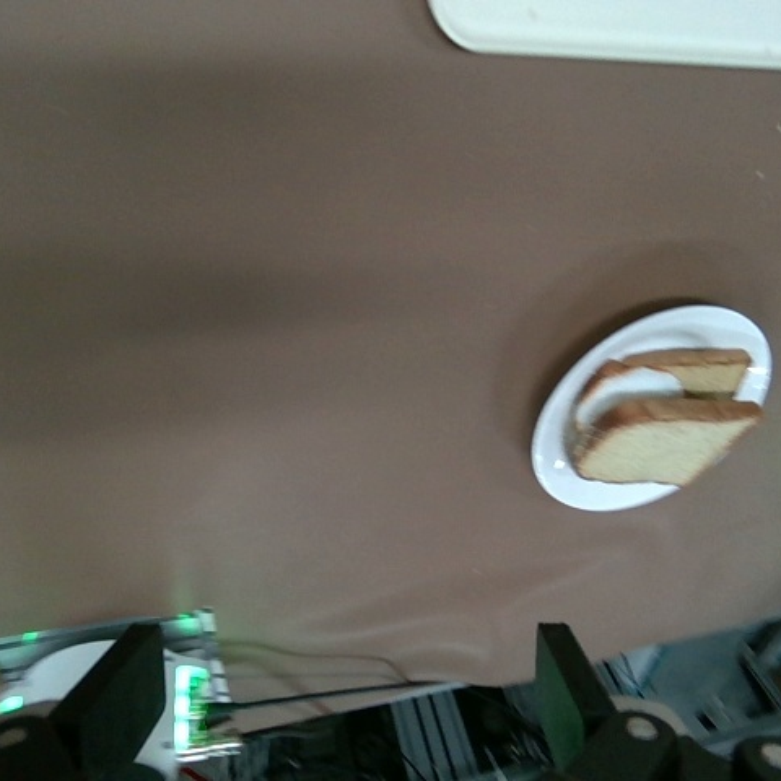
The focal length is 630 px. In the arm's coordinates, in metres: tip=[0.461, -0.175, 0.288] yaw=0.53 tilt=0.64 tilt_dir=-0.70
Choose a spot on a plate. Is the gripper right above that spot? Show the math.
Plate: pixel (685, 326)
Going straight down, the gripper lands at: (254, 209)
Gap right in the picture ≈ 0.316 m
Gap up in the picture ≈ -0.121 m
Picture right, in the arm's axes = (cos(yaw), sin(yaw)) = (cos(0.53), sin(0.53)) = (0.863, 0.506)
Picture up, in the arm's axes = (-sin(yaw), cos(yaw)) = (-0.506, 0.863)
Move = gap right × picture right + gap up × picture up = 0.316 × (0.863, 0.506) + (-0.121) × (-0.506, 0.863) = (0.334, 0.055) m
New position = tip + move = (0.461, -0.175) + (0.334, 0.055) = (0.795, -0.120) m
Distance to move = √(0.334² + 0.055²) = 0.338 m
Lined up (within 0.02 m)? 0.338 ≥ 0.02, so no
